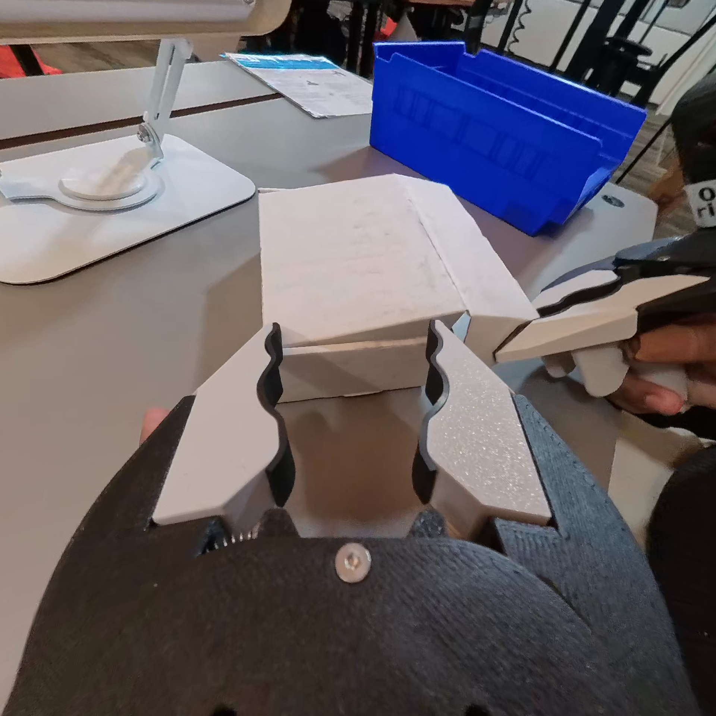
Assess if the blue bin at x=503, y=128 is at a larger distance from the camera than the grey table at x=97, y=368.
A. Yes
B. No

A

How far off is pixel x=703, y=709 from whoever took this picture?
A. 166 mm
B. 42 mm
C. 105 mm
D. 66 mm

A

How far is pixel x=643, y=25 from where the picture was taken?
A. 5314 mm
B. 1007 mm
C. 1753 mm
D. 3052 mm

D

